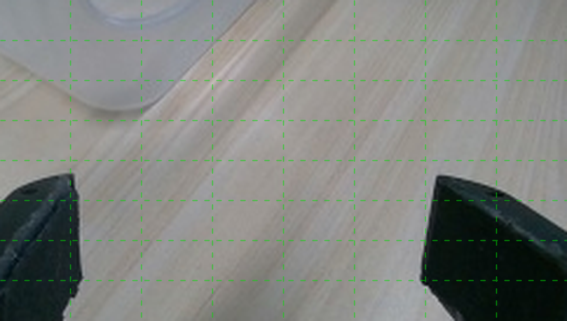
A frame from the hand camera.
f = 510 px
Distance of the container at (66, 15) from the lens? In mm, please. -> 144 millimeters
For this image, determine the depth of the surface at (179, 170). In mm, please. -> 179 millimeters
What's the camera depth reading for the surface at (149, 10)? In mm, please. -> 220 millimeters
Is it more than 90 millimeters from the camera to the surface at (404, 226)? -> yes
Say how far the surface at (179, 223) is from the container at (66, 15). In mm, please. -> 74 millimeters
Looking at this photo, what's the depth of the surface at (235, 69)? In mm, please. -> 214 millimeters
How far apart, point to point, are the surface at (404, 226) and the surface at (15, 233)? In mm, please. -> 147 millimeters
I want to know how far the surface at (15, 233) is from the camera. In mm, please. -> 67 millimeters
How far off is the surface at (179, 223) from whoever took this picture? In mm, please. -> 167 millimeters
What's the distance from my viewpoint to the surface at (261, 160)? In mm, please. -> 190 millimeters
